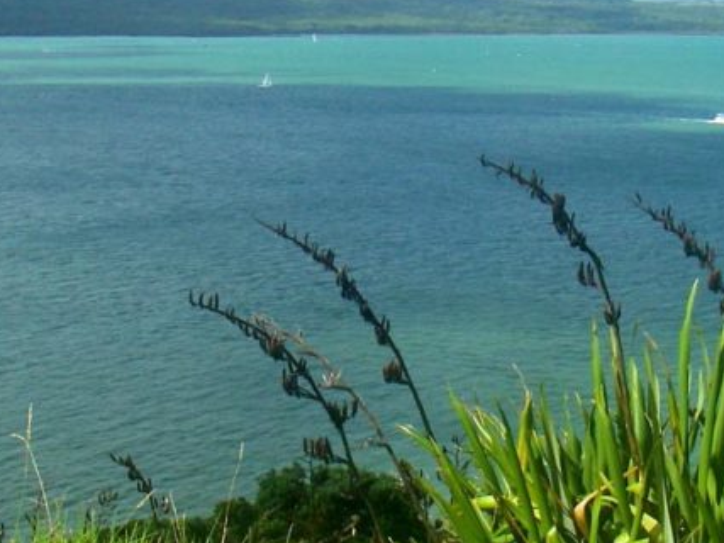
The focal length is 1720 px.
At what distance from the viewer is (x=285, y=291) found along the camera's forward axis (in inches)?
874

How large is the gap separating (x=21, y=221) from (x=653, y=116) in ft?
115

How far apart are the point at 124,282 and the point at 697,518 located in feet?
61.1

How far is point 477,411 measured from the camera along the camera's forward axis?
6192 mm

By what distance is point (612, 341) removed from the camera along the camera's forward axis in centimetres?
593

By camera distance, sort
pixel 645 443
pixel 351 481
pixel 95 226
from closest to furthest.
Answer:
pixel 645 443 < pixel 351 481 < pixel 95 226

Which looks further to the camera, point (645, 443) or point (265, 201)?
point (265, 201)

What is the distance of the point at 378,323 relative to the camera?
6930mm

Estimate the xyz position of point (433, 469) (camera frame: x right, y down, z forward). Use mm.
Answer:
(488, 1348, 11781)

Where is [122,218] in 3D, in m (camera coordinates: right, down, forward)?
(-4.41, -0.99, 31.91)

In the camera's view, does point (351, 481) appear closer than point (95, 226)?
Yes

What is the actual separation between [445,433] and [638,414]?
871 centimetres

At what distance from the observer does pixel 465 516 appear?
18.9 ft

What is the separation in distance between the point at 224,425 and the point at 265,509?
7.54 m

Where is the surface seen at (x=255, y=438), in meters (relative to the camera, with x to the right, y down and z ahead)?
(-0.92, 1.44, 14.99)

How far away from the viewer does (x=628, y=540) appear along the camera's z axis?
5585 mm

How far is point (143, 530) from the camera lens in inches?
289

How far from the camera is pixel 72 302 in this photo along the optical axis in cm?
2204

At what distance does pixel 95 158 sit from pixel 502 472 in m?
41.2

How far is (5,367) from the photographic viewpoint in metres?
18.2

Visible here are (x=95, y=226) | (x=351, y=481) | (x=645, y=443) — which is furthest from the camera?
(x=95, y=226)

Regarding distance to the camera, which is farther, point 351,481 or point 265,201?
point 265,201

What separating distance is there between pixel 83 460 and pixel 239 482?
5.50 feet
